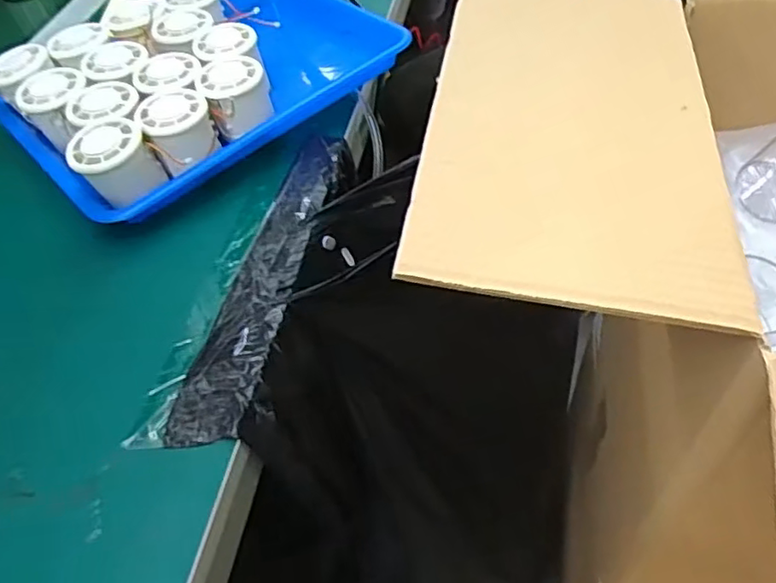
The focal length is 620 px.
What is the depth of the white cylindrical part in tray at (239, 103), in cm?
53.6
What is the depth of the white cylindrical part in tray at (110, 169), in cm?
49.1
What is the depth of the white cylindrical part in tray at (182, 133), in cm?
51.2
